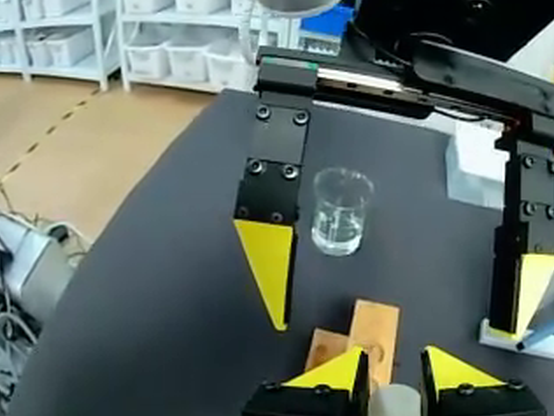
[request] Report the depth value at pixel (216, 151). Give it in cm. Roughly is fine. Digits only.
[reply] 58
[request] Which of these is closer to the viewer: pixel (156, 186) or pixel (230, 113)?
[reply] pixel (156, 186)
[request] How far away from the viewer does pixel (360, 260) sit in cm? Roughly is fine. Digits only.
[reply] 42
